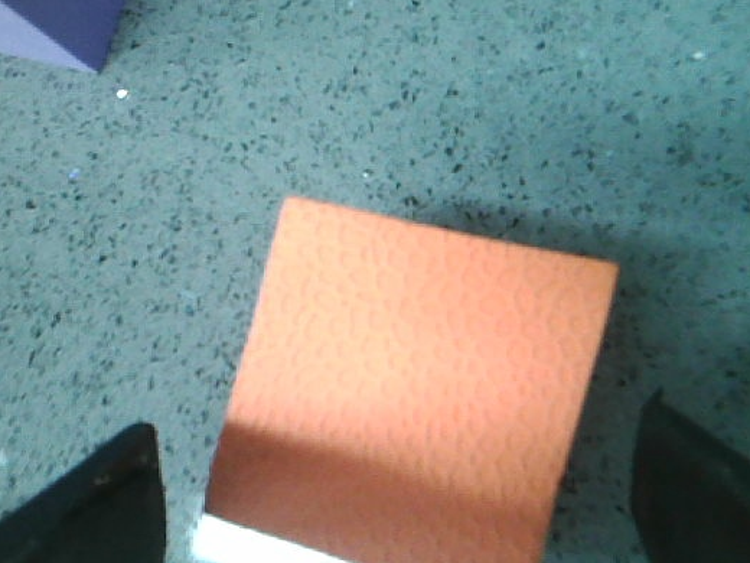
> If you rotated this photo by 180 degrees, would the purple block at column 38, row 0 be the higher of the two, compared with the orange block at column 416, row 367?
No.
> Suppose the purple block at column 38, row 0 slid a tiny bit right within the picture. Would its on-screen distance from the orange block at column 416, row 367 grow?
No.
> Imagine walking toward the camera from a point far beyond both objects along its line of sight. Which would you reach first, the purple block at column 38, row 0 or the orange block at column 416, row 367?
The purple block.
> Would pushing the purple block at column 38, row 0 to the right, as seen from the camera, move it toward the orange block at column 416, row 367?
Yes.
